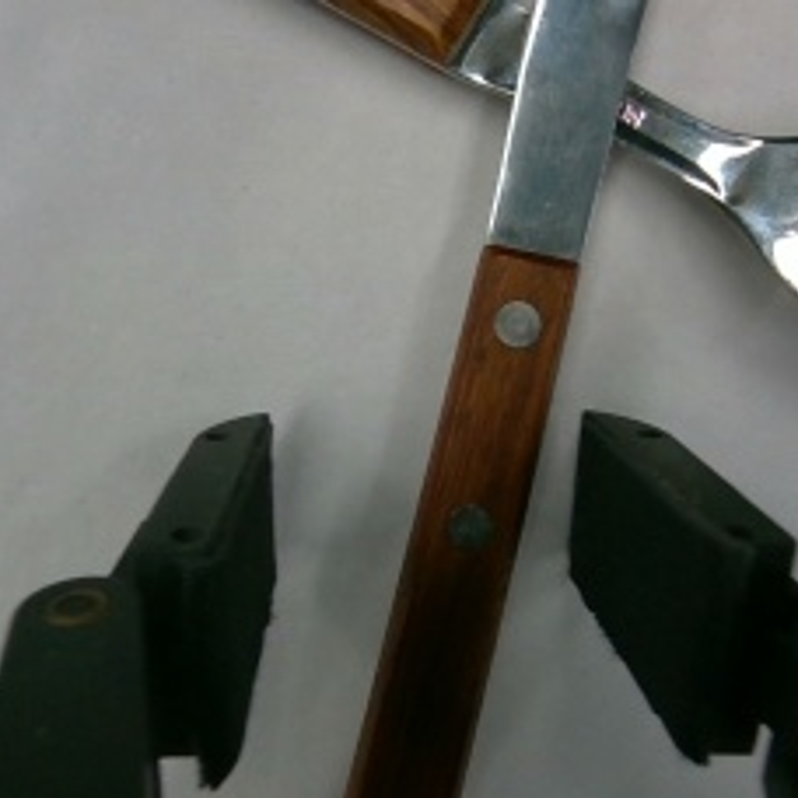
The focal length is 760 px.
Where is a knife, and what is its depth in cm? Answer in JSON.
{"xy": [407, 775], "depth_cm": 9.3}
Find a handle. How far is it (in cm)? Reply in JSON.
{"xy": [491, 428], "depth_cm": 9.2}
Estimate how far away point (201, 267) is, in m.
0.113
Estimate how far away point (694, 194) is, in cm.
10.8
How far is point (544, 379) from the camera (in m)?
0.092
